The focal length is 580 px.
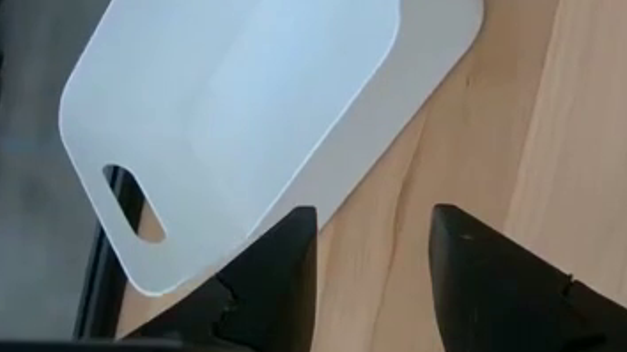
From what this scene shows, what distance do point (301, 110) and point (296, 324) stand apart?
237 millimetres

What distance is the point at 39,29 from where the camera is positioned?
242.0 cm

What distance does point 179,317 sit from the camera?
6.6cm

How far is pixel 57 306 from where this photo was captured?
214.8 centimetres

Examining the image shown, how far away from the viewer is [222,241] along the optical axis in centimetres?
29.7

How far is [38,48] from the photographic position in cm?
241.4

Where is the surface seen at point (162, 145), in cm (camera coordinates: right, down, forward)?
(-9.0, -1.8, 34.2)

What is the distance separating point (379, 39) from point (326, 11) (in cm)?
4.0

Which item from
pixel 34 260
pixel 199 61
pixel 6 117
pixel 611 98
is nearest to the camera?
pixel 611 98

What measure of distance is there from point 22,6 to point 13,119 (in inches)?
20.53

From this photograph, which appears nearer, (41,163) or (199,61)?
(199,61)

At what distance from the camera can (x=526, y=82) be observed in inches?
9.23

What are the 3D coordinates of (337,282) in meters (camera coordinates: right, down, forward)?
(0.012, 0.052, 0.288)

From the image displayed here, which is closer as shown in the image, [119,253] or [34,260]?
[119,253]

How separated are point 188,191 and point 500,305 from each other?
0.27 m

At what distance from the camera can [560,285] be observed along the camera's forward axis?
73 mm

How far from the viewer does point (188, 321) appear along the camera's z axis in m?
0.07

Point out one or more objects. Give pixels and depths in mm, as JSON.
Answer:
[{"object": "white bin", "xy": [266, 61], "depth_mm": 327}]
